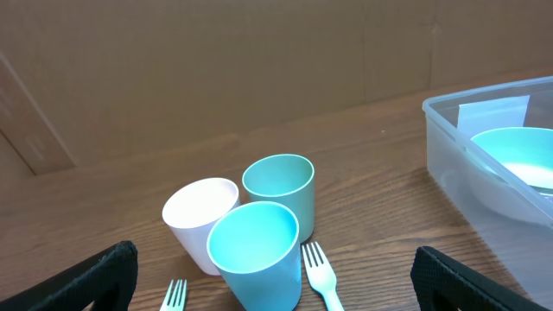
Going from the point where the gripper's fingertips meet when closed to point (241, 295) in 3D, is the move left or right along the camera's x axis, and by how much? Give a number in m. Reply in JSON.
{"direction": "left", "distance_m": 0.027}

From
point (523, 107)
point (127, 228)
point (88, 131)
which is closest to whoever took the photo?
point (523, 107)

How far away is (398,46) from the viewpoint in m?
0.562

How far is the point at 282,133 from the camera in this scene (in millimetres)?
565

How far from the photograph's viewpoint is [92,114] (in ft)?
1.848

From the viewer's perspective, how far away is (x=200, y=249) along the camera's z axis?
0.885ft

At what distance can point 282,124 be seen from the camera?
604 mm

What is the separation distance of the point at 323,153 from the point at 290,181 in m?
0.160

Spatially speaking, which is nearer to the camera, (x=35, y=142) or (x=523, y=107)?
(x=523, y=107)

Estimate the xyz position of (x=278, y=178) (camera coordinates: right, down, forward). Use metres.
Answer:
(0.001, 0.026, 0.330)

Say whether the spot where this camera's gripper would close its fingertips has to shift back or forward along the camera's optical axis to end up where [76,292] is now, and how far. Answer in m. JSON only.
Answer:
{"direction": "back", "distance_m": 0.028}

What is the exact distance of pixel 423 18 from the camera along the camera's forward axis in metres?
0.540

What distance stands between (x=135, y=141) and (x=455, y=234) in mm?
592

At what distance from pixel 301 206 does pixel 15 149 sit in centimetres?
65.3

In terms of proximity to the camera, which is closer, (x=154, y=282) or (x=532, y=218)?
(x=532, y=218)

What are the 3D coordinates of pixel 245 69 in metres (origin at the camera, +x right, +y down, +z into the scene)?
(-0.062, -0.171, 0.552)

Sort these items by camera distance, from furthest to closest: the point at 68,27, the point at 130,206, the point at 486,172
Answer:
the point at 68,27 → the point at 130,206 → the point at 486,172

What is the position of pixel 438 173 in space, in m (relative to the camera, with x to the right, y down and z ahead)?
(0.199, 0.021, 0.345)

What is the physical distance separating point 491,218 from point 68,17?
26.16 inches

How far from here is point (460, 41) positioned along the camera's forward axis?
1.870ft

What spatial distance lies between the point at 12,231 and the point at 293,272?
49.6cm

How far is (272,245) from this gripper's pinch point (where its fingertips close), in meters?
0.182

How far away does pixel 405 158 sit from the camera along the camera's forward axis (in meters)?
0.415

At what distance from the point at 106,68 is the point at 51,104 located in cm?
14.1

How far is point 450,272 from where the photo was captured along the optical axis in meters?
0.076

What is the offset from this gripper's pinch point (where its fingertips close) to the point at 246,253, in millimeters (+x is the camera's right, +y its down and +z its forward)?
(-29, 59, 174)

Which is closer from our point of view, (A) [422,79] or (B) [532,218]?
(B) [532,218]
